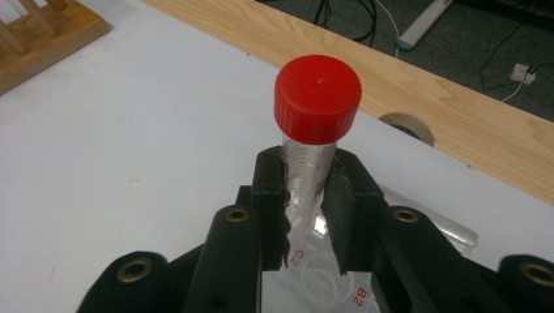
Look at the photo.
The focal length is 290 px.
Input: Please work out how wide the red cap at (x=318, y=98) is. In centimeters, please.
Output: 1.6 centimeters
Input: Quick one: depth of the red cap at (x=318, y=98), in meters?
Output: 0.054 meters
